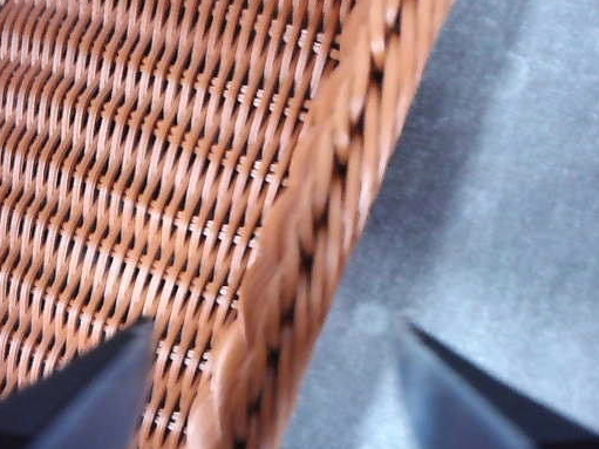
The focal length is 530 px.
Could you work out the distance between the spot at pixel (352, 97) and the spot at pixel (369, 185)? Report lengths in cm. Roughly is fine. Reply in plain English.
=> distance from the spot at pixel (352, 97) to the spot at pixel (369, 185) is roughly 2 cm
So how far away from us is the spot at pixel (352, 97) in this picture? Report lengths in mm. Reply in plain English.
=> Along the camera's viewing axis, the spot at pixel (352, 97) is 112 mm out.
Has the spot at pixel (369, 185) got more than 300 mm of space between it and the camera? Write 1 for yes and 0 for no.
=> 0
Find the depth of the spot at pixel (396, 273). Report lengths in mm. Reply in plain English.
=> From the lens, the spot at pixel (396, 273) is about 169 mm away.
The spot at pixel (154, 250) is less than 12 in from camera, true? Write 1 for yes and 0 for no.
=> 1
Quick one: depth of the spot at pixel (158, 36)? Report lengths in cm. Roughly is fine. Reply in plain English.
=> The spot at pixel (158, 36) has a depth from the camera of 19 cm.
